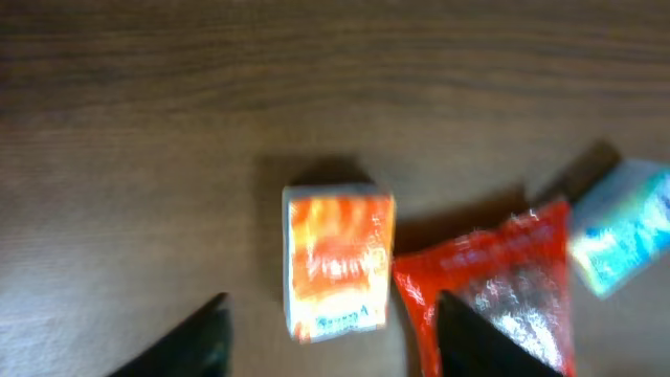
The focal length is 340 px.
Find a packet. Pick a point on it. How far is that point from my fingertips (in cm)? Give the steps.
Where the fingertips would meet: at (332, 309), depth ≈ 9.5 cm
Packet: at (338, 216), depth ≈ 17.0 cm
Ahead = object depth - fingertip depth = 17.0 - 9.5 = 7.5 cm
Right of the fingertips ≈ 0.2 cm
Down from the fingertips ≈ -2.0 cm
Straight-line distance = √(ahead² + right² + down²) = √(7.5² + 0.2² + (-2.0)²) = 7.8 cm
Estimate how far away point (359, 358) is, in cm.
22.3
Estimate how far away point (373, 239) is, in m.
0.177
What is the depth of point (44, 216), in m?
0.164
